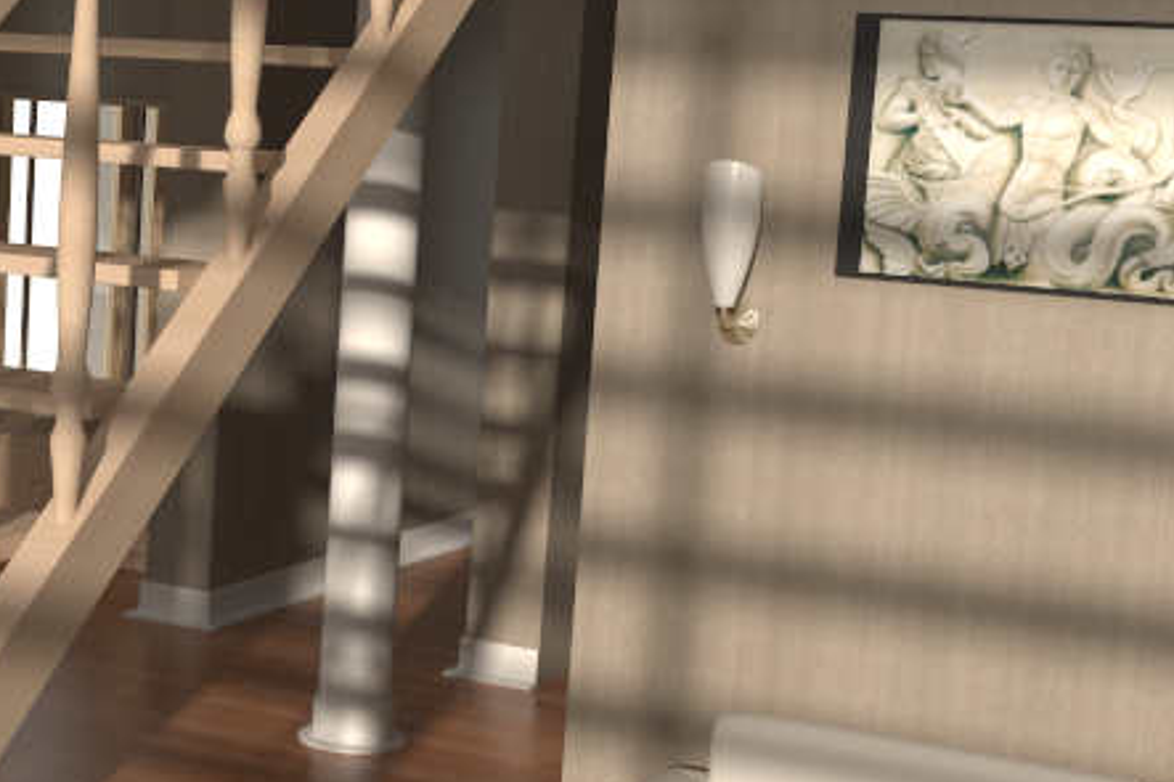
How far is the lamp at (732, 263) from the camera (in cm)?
445.0
